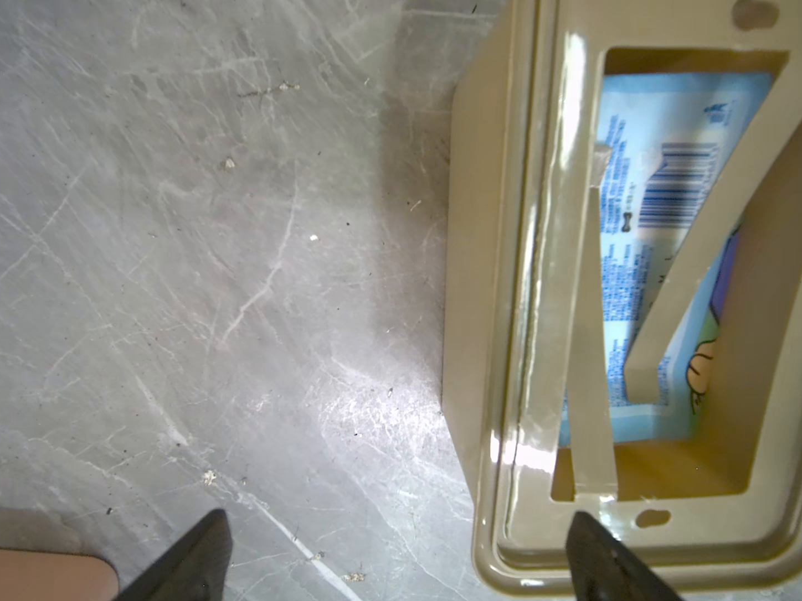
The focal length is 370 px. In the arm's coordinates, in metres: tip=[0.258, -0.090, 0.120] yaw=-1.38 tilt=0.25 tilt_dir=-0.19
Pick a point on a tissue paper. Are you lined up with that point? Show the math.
Tissue paper: at (665, 201)
Spot straight below the gripper: (373, 367)
Error right in the picture ≈ 0.099 m
Error up in the picture ≈ 0.080 m
Picture right, in the arm's axes = (cos(yaw), sin(yaw)) = (cos(-1.38), sin(-1.38)) = (0.190, -0.982)
Picture up, in the arm's axes = (-sin(yaw), cos(yaw)) = (0.982, 0.190)
Move = error right * picture right + error up * picture up = 0.099 * (0.190, -0.982) + 0.080 * (0.982, 0.190) = (0.097, -0.082) m
Goal = tip + move = (0.258, -0.090) + (0.097, -0.082) = (0.355, -0.172) m
Length of the move = sqrt(0.097^2 + (-0.082)^2) = 0.127 m
Lined up (within 0.02 m)? 0.127 >= 0.02, so no
